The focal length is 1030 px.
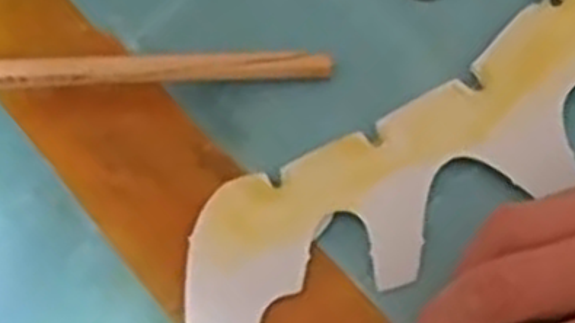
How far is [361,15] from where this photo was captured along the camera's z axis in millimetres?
356

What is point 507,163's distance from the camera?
33.0 centimetres

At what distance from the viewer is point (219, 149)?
35.2 cm

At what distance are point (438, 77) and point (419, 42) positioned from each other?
0.014m

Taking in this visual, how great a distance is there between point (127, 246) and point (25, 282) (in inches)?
1.40

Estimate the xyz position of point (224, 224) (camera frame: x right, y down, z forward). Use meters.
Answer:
(-0.020, 0.020, 0.336)

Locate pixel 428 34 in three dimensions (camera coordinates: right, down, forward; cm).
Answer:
(4.9, -4.4, 35.2)

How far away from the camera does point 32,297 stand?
34.5 cm

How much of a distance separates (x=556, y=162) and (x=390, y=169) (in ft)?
0.177

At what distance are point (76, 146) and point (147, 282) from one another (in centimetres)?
5.4

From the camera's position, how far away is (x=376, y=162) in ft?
1.109

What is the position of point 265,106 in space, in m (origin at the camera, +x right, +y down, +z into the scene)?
(-0.007, -0.019, 0.353)

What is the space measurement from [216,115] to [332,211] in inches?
2.13

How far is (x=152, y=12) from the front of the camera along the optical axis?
1.211ft

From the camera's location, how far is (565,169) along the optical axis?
1.076 ft

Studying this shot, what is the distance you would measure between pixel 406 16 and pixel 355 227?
0.077 m

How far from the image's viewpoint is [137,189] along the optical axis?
35.0cm

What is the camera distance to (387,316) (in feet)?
1.086
